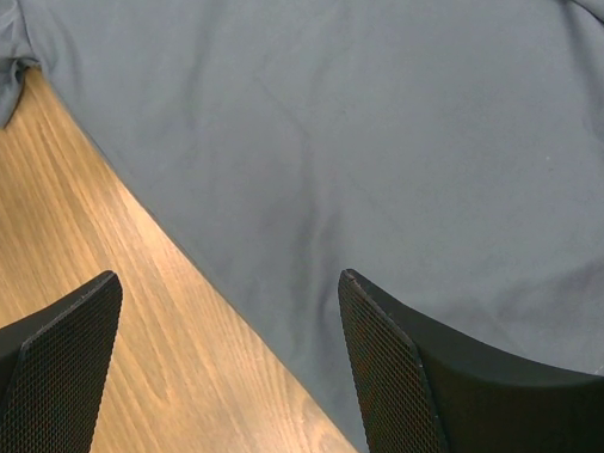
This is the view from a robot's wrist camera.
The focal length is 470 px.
Operator: Where's the grey cloth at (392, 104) relative to the claw, left or right?
Robot: That's right.
Operator: In the approach direction, what's the distance between the fingertips and the grey cloth (meters)?
Robot: 0.141m or so.
